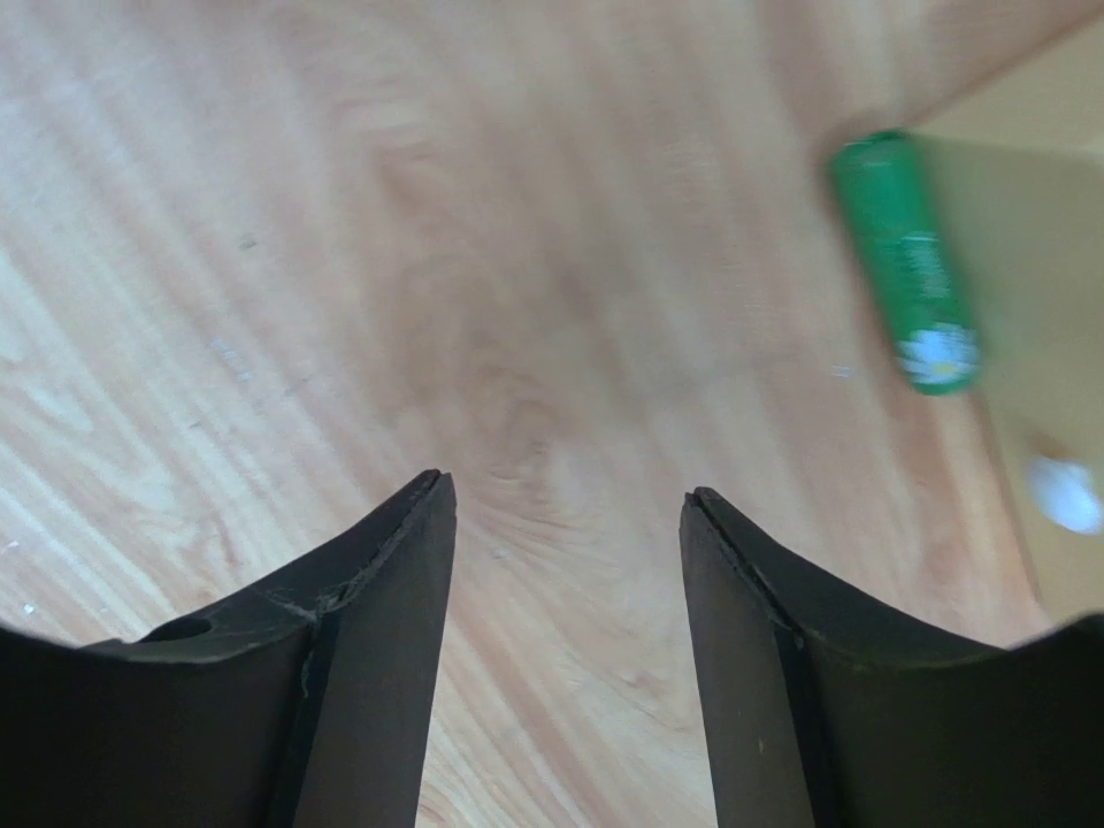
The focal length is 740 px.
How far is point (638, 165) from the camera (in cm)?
16.9
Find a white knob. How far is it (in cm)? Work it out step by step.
Location: (1064, 492)
Opposite edges: (1061, 526), (1073, 463)
Span in pixels = sqrt((1073 - 1061)^2 + (526 - 463)^2) = 64 px
Real span: about 1.6 cm
Depth = focal length * real span / span in pixels = 740 * 1.6 / 64 = 18.5 cm
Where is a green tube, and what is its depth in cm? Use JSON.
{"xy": [880, 182], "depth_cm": 16.7}
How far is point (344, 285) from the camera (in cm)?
16.7
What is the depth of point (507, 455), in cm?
19.1
